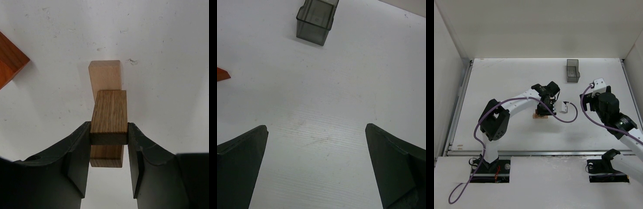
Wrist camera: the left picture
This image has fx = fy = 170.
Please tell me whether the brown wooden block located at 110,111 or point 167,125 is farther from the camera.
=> point 167,125
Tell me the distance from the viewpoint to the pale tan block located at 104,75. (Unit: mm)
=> 167 mm
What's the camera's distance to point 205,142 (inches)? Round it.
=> 9 in
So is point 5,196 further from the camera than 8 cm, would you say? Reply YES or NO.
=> NO
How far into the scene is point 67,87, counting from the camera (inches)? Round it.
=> 8 in
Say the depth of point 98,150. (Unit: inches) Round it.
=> 6 in
